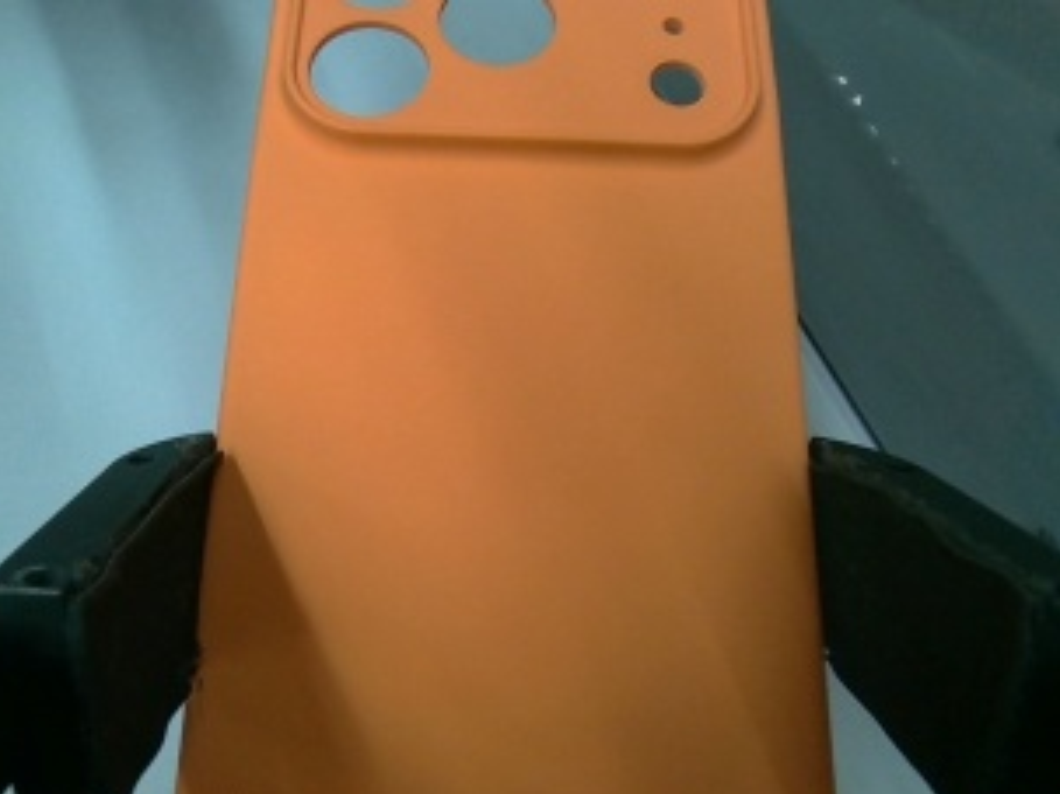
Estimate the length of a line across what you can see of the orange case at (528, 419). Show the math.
Real size ≈ 6.4 cm
Endpoints: (222, 419), (802, 419)
Apparent size = 802 − 222 = 580 px
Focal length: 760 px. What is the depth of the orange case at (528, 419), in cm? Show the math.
Depth = focal length × real size / apparent size = 760 × 6.4 / 580 = 8.4 cm
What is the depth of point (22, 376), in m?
0.165
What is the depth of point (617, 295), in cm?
8.7
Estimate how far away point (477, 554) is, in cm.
8.0
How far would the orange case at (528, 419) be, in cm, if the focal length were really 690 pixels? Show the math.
Depth = focal length × real size / apparent size = 690 × 6.4 / 580 = 7.6 cm
